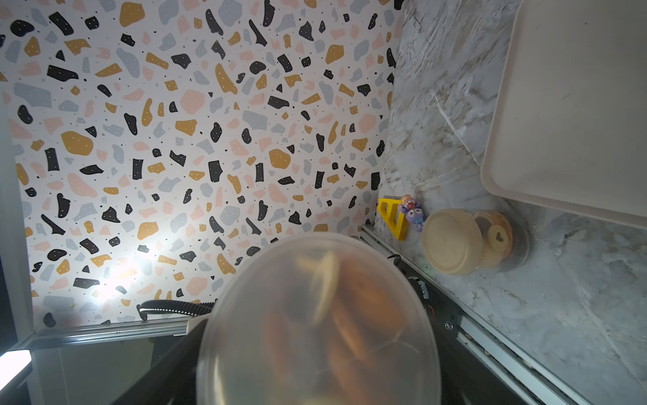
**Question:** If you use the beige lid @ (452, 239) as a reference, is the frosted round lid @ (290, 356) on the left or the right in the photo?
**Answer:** Left.

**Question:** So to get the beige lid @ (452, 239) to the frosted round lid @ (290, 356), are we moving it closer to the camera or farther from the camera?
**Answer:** Closer.

